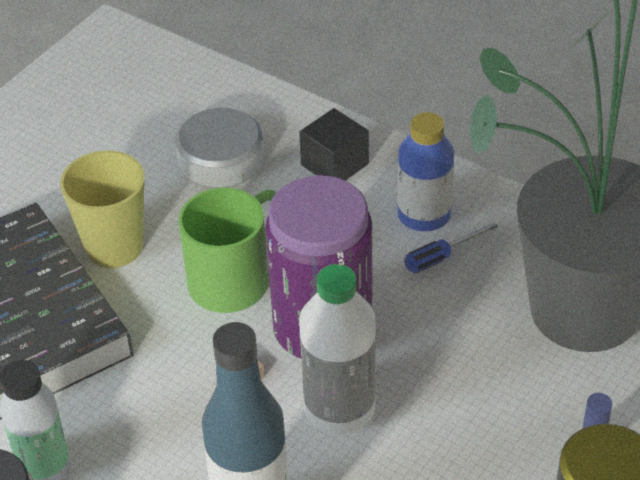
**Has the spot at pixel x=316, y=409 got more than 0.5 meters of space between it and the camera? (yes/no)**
Yes.

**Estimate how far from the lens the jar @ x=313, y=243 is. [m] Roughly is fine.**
1.2 meters.

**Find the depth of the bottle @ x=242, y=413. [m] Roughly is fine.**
1.1 meters.

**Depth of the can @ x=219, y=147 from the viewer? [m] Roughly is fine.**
1.4 meters.

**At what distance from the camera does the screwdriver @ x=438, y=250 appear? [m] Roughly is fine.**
1.4 meters.

